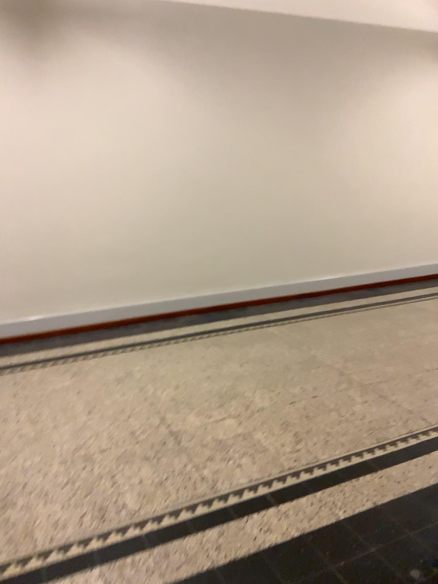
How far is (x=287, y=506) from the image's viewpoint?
2.20 metres

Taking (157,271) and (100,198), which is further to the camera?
(157,271)

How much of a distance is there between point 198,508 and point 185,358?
1857 mm

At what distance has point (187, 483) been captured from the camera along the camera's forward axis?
238 cm

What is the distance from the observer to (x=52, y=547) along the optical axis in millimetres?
1992

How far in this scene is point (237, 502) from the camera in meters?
2.24

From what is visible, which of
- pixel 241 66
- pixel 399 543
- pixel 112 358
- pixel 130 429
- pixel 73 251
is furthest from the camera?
pixel 241 66

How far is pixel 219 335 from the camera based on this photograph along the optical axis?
14.9ft

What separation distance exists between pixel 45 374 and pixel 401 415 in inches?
101

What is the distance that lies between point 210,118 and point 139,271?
67.0 inches

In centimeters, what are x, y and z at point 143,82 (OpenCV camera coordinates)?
(-70, -191, 454)

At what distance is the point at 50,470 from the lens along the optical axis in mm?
2518

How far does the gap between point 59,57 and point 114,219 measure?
147 centimetres

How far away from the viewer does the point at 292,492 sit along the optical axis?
7.52ft

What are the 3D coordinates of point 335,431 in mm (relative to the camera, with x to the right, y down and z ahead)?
(682, 847, 2822)

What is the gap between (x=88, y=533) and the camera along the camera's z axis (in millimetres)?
2062

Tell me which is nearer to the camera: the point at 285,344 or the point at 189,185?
the point at 285,344

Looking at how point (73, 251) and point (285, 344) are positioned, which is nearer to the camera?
point (285, 344)

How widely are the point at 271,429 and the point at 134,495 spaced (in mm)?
918

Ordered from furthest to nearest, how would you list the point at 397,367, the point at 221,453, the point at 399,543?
1. the point at 397,367
2. the point at 221,453
3. the point at 399,543

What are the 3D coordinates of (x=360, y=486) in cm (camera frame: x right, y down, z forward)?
(69, 97, 235)

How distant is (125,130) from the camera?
4.56m

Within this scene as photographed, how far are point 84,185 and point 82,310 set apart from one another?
1200 mm
